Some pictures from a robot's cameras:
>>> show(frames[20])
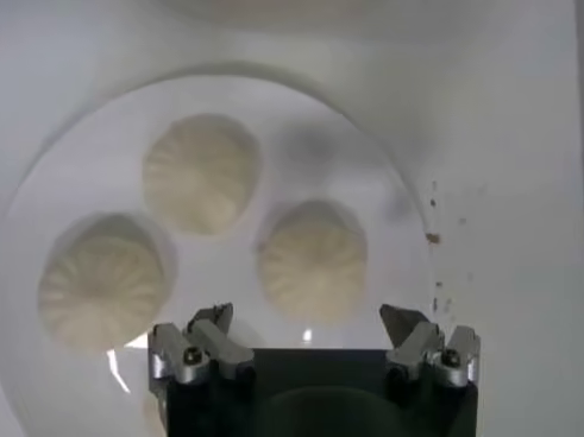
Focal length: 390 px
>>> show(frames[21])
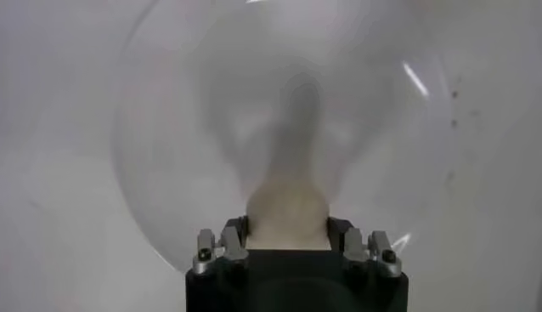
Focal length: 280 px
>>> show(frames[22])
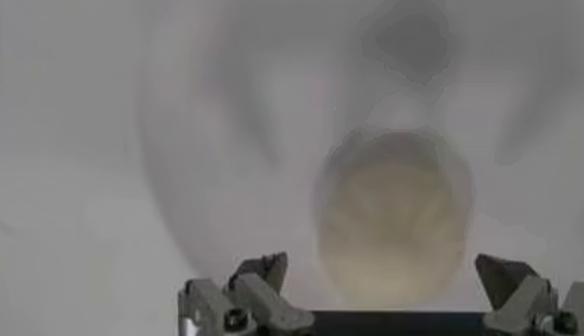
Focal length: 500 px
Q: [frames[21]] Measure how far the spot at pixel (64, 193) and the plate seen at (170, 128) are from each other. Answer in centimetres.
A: 11.6
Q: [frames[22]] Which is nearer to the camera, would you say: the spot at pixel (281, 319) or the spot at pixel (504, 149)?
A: spot at pixel (281, 319)
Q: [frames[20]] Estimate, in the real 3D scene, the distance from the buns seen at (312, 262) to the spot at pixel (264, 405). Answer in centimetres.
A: 18.3
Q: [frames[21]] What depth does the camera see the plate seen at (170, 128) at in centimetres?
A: 24.6
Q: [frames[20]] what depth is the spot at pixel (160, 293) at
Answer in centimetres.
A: 28.0
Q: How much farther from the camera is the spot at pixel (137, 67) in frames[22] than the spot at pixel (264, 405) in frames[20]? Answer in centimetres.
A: 15.7
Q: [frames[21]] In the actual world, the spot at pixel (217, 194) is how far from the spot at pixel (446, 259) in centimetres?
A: 25.2
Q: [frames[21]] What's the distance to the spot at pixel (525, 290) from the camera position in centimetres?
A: 30.3
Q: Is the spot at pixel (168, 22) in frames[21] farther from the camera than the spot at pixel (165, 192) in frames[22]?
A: Nope.
